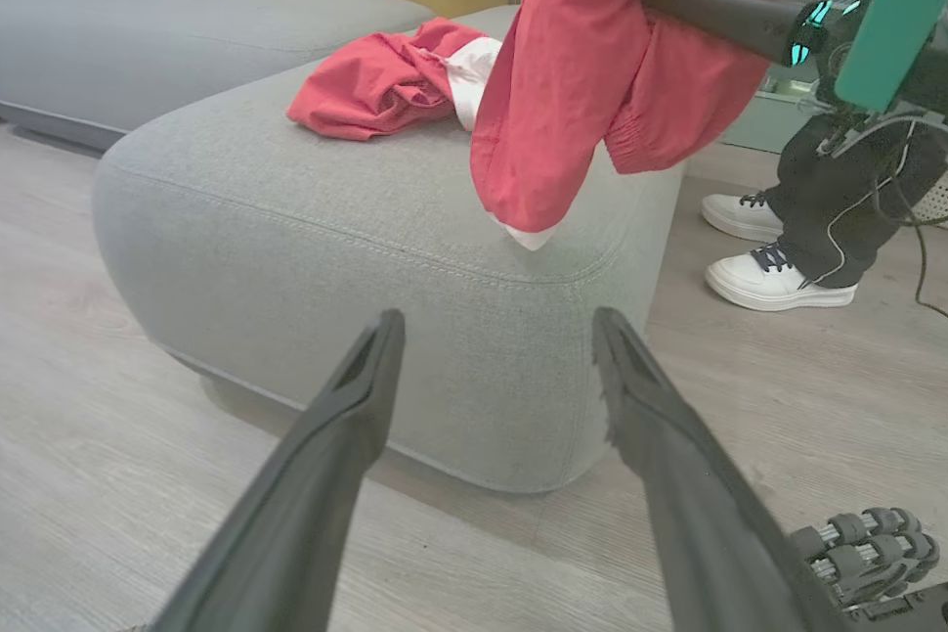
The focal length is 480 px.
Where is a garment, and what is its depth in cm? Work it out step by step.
Position in the image: (834, 237)
Opposite edges: (788, 143), (897, 228)
Span in the image = sqrt((897 - 788)^2 + (228 - 143)^2) = 138 px
Real span: about 23.8 cm
Depth = focal length * real span / span in the image = 480 * 23.8 / 138 = 82.8 cm
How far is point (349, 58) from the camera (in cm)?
42.8
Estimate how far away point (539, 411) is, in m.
0.384
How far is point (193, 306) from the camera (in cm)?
46.6
